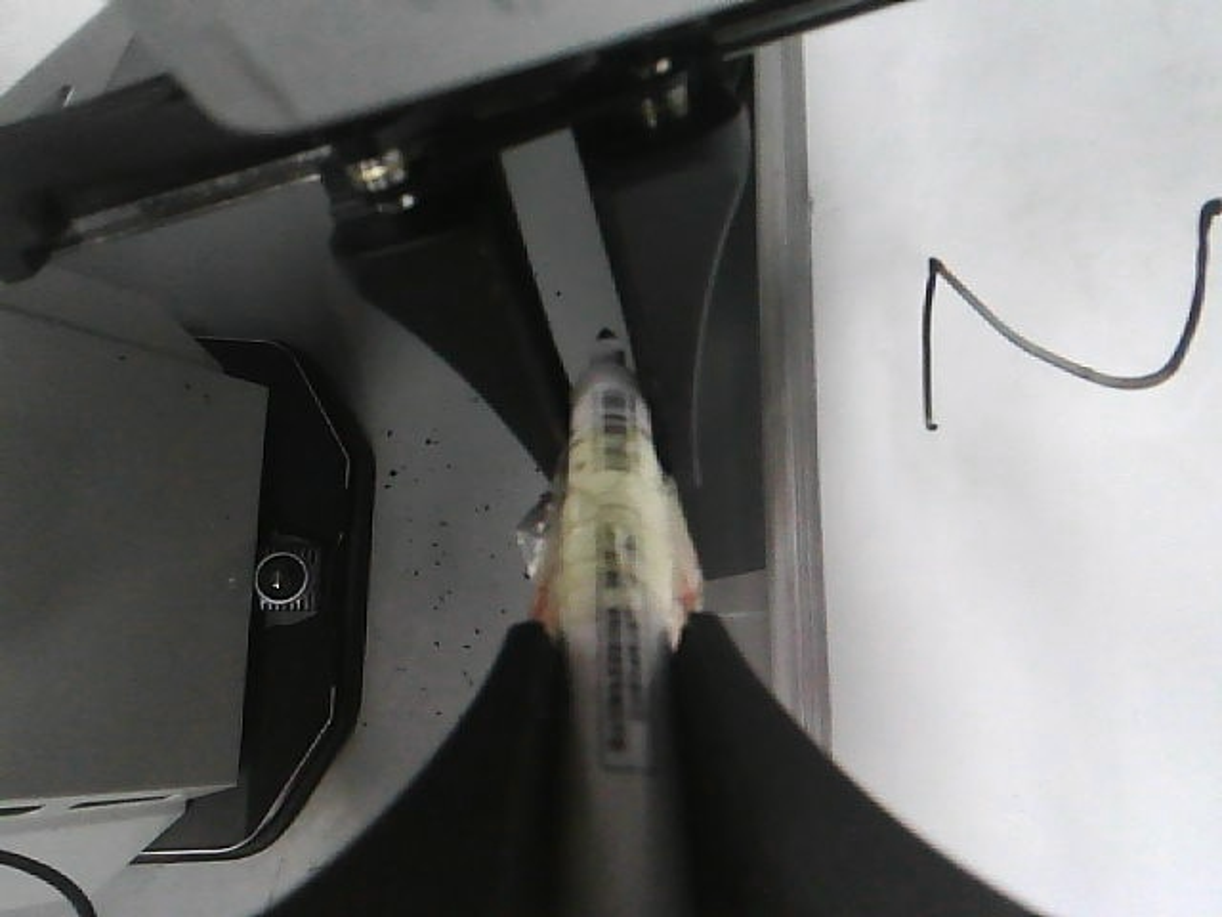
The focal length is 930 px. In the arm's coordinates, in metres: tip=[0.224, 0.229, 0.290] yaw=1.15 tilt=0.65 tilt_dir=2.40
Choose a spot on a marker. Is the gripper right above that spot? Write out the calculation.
Marker: at (615, 516)
Going straight down, the gripper lands at: (624, 692)
Error right in the picture ≈ 0.001 m
Error up in the picture ≈ 0.023 m
Picture right, in the arm's axes = (cos(yaw), sin(yaw)) = (cos(1.15), sin(1.15)) = (0.408, 0.913)
Picture up, in the arm's axes = (-sin(yaw), cos(yaw)) = (-0.913, 0.408)
Move = error right × picture right + error up × picture up = 0.001 × (0.408, 0.913) + 0.023 × (-0.913, 0.408) = (-0.021, 0.010) m
New position = tip + move = (0.224, 0.229) + (-0.021, 0.010) = (0.203, 0.239) m
Length of the move = √((-0.021)² + 0.010²) = 0.023 m
Lined up (within 0.02 m)? 0.023 ≥ 0.02, so no
